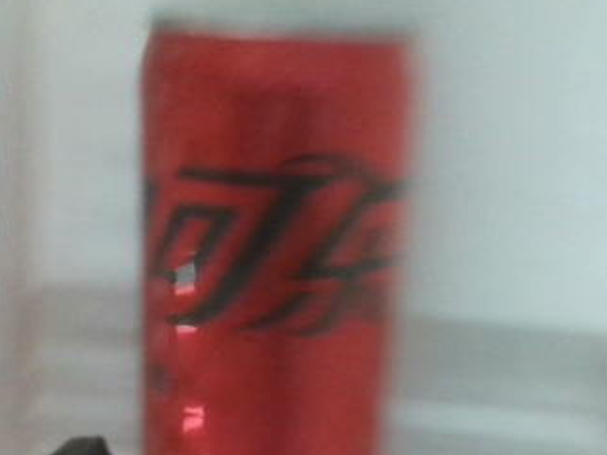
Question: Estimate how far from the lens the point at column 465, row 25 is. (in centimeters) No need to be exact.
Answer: 21

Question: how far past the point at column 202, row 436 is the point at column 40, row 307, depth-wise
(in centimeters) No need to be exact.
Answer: 4

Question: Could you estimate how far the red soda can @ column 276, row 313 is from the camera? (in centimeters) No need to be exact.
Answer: 18

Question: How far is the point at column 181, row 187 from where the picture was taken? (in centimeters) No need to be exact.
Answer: 18

